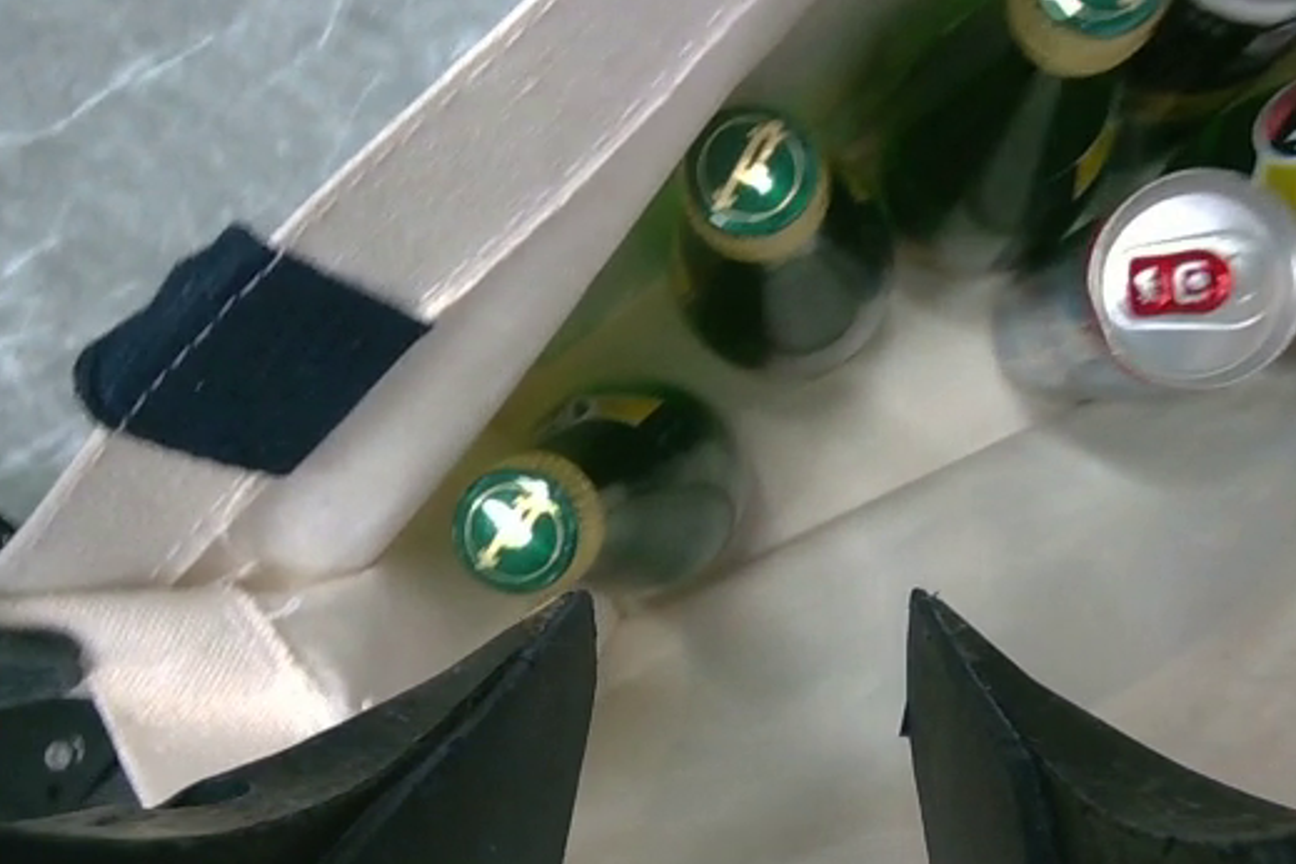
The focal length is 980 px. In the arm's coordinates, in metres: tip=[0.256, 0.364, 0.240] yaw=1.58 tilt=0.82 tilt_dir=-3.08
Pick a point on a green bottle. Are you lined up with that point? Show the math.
Green bottle: pixel (997, 148)
Where the gripper would land if lowered straight down: (810, 508)
Error right in the image ≈ 0.051 m
Error up in the image ≈ 0.099 m
Image right, in the arm's axes = (cos(yaw), sin(yaw)) = (cos(1.58), sin(1.58)) = (-0.009, 1.000)
Image up, in the arm's axes = (-sin(yaw), cos(yaw)) = (-1.000, -0.009)
Move = error right × image right + error up × image up = 0.051 × (-0.009, 1.000) + 0.099 × (-1.000, -0.009) = (-0.099, 0.050) m
Goal = tip + move = (0.256, 0.364) + (-0.099, 0.050) = (0.157, 0.414) m
Length of the move = √((-0.099)² + 0.050²) = 0.111 m
Lined up (within 0.02 m)? 0.111 ≥ 0.02, so no
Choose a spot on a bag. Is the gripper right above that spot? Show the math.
Bag: pixel (1274, 573)
Where the gripper would land if lowered straight down: (810, 508)
Error right in the image ≈ 0.103 m
Error up in the image ≈ -0.001 m
Image right, in the arm's axes = (cos(yaw), sin(yaw)) = (cos(1.58), sin(1.58)) = (-0.009, 1.000)
Image up, in the arm's axes = (-sin(yaw), cos(yaw)) = (-1.000, -0.009)
Move = error right × image right + error up × image up = 0.103 × (-0.009, 1.000) + (-0.001) × (-1.000, -0.009) = (0.000, 0.103) m
Goal = tip + move = (0.256, 0.364) + (0.000, 0.103) = (0.256, 0.467) m
Length of the move = √(0.000² + 0.103²) = 0.103 m
Lined up (within 0.02 m)? 0.103 ≥ 0.02, so no
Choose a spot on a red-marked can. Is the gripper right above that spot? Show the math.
Red-marked can: pixel (1179, 293)
Where the gripper would land if lowered straight down: (810, 508)
Error right in the image ≈ 0.093 m
Error up in the image ≈ 0.061 m
Image right, in the arm's axes = (cos(yaw), sin(yaw)) = (cos(1.58), sin(1.58)) = (-0.009, 1.000)
Image up, in the arm's axes = (-sin(yaw), cos(yaw)) = (-1.000, -0.009)
Move = error right × image right + error up × image up = 0.093 × (-0.009, 1.000) + 0.061 × (-1.000, -0.009) = (-0.062, 0.092) m
Goal = tip + move = (0.256, 0.364) + (-0.062, 0.092) = (0.194, 0.456) m
Length of the move = √((-0.062)² + 0.092²) = 0.111 m
Lined up (within 0.02 m)? 0.111 ≥ 0.02, so no
